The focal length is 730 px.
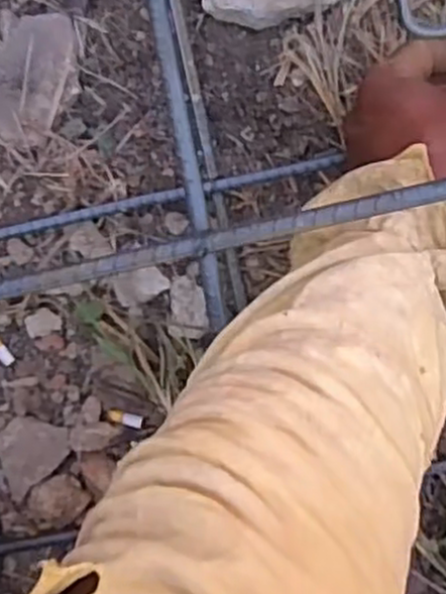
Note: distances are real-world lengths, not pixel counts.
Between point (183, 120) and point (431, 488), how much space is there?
1.099 feet

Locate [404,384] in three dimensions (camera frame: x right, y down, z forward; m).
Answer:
(0.065, 0.030, 0.285)

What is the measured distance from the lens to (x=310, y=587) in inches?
8.52

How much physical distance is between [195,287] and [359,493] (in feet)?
0.862

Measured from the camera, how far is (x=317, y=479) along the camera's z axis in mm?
237

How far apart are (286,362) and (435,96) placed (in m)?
0.206

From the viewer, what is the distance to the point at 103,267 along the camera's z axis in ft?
0.958

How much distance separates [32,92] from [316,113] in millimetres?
189

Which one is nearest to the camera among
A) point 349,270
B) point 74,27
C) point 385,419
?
point 385,419

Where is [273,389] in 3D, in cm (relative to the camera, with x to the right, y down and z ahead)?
(1.6, 2.9, 25.0)

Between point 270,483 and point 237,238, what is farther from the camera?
point 237,238

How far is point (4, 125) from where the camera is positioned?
1.536ft

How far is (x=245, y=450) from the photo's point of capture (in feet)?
0.752

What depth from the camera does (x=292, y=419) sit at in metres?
0.244

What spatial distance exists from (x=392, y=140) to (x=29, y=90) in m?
0.236

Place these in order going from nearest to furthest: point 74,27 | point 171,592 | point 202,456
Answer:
point 171,592 < point 202,456 < point 74,27

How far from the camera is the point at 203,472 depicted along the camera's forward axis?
0.722ft

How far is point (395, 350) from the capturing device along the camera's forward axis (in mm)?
288

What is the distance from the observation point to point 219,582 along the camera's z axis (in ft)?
0.649

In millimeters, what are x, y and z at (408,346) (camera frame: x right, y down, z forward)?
(72, 17, 303)

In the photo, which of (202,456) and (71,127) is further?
(71,127)

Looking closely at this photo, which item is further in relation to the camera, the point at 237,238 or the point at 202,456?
the point at 237,238
